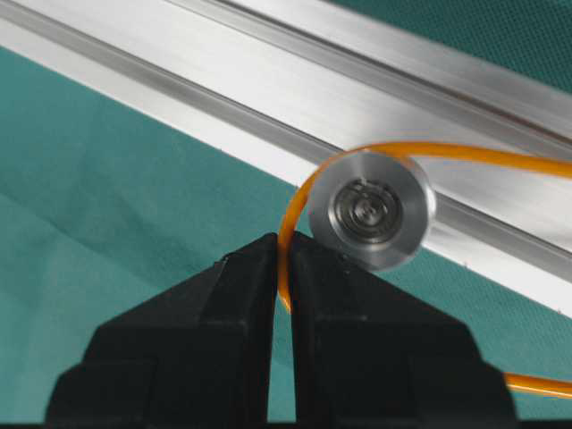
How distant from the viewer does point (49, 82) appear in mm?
237

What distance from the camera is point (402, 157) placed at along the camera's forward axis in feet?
0.47

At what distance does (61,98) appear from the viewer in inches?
9.34

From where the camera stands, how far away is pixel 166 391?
7.0 cm

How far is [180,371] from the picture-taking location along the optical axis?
73 mm

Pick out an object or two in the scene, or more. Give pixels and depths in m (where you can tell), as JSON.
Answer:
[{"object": "round silver shaft", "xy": [373, 210], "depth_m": 0.145}, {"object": "rubber", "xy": [295, 201]}]

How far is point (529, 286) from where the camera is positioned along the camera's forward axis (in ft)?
0.58

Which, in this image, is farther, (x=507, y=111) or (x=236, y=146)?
(x=236, y=146)

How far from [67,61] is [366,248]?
0.13 meters

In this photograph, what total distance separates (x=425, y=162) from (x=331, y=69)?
0.04 meters

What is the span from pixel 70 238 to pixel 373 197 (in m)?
0.17

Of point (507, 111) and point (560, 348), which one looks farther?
point (560, 348)

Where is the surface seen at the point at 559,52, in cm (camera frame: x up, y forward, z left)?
(5.1, 17.4, -8.3)

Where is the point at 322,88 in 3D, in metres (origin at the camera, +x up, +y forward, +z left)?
(0.040, 0.172, -0.012)

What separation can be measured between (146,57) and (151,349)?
13.7cm

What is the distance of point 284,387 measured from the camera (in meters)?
0.26

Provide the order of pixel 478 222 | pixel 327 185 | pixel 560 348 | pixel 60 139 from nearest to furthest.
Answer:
pixel 327 185 → pixel 478 222 → pixel 560 348 → pixel 60 139

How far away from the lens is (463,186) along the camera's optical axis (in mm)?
170
